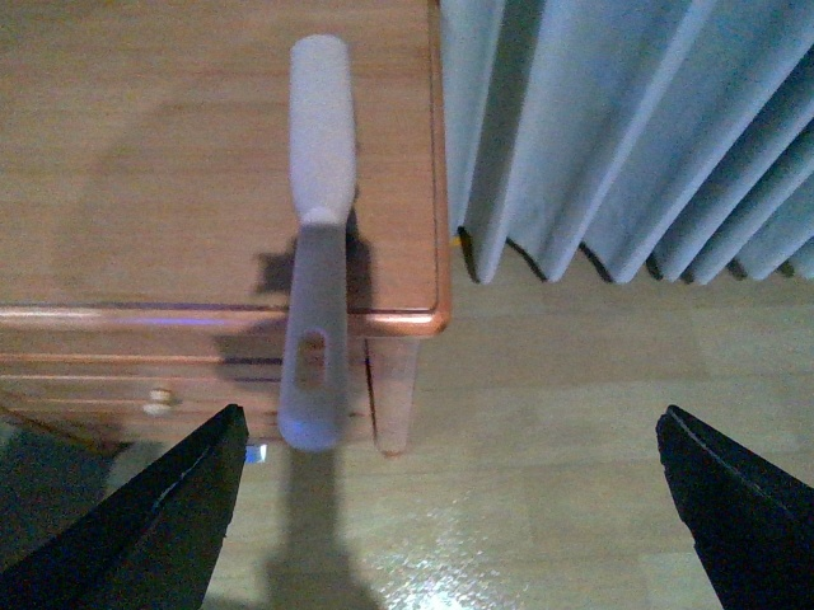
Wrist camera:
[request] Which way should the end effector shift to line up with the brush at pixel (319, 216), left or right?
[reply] Left.
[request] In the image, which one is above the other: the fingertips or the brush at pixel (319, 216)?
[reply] The brush at pixel (319, 216).
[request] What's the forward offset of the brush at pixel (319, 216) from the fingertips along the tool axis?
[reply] 175 mm.
